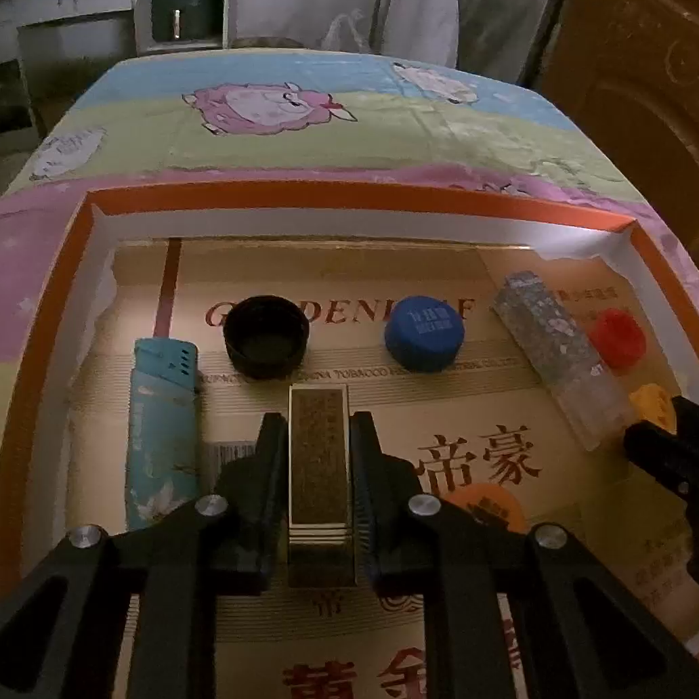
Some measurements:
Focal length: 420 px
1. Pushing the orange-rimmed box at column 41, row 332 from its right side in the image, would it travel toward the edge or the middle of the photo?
the edge
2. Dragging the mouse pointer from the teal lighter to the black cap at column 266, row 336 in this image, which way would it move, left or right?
right
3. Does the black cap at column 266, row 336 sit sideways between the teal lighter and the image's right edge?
yes
